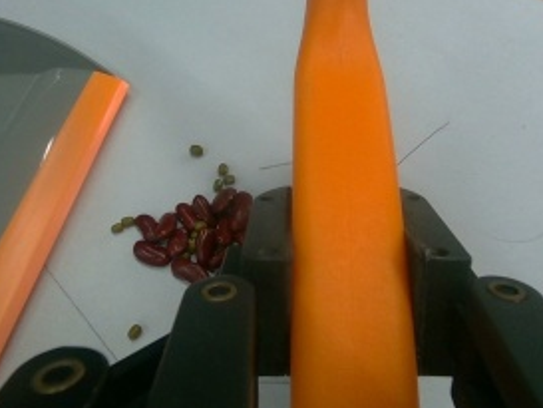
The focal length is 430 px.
Q1. Tell me the distance from the camera to point (448, 116).
A1. 0.209 metres

Q2. how much further back is point (110, 162) compared to point (370, 315)
A2. 0.122 metres

Q3. Is it more than 0.04 metres from the camera to point (329, 367)? Return a boolean.
A3. true

Q4. Camera-to-point (406, 393) range?
A4. 0.071 metres

Q5. Depth of point (327, 6) from the viewer?
A5. 0.126 metres

Q6. So how far away from us is point (357, 72) in this picture?
A6. 0.115 metres

Q7. Not the pixel distance, the real one: how far is point (329, 367) from point (357, 72)?
A7. 0.077 metres

Q8. How long would a straight line from point (406, 393) to point (448, 116) be?
A8. 0.170 metres

